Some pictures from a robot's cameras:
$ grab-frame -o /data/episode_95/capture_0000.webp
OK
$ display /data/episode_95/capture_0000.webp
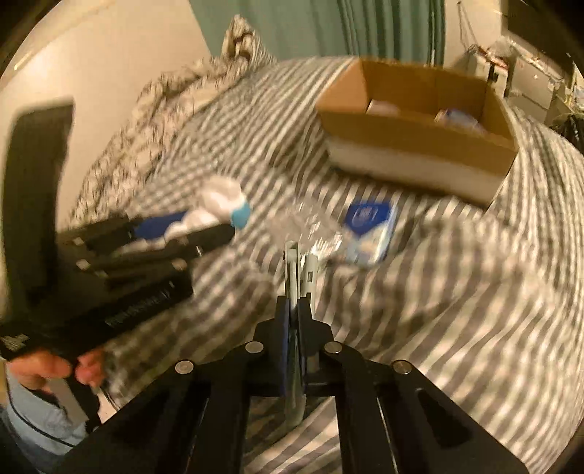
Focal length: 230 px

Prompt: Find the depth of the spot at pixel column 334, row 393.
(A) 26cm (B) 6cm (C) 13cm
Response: B

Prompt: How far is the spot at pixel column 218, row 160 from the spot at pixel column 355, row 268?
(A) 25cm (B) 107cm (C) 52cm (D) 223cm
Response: A

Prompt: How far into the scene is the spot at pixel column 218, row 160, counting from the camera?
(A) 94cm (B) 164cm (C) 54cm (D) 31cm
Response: D

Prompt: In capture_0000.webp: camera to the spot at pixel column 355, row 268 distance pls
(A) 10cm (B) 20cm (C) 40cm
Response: B

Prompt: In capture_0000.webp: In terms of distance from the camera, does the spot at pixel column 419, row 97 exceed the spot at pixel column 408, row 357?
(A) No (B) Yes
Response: B

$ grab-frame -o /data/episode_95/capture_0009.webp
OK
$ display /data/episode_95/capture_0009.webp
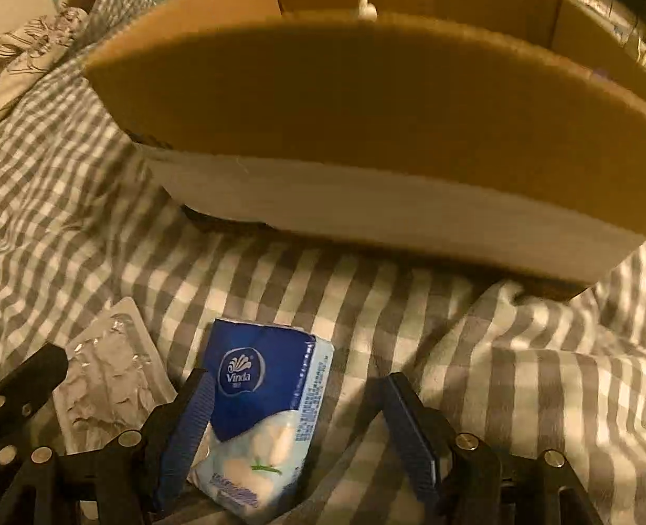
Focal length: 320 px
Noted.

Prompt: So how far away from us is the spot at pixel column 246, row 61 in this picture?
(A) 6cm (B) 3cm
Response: A

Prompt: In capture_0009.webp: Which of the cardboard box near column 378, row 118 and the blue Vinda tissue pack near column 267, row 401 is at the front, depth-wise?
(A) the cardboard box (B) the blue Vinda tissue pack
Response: A

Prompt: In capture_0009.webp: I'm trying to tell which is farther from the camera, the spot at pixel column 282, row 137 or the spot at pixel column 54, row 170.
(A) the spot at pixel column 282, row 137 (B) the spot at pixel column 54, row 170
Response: B

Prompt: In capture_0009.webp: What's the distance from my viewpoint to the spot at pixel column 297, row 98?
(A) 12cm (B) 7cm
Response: B

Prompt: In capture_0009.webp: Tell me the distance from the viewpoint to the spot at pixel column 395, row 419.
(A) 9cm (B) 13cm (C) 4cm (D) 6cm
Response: A

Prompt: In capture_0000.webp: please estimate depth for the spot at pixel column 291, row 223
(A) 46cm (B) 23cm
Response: B

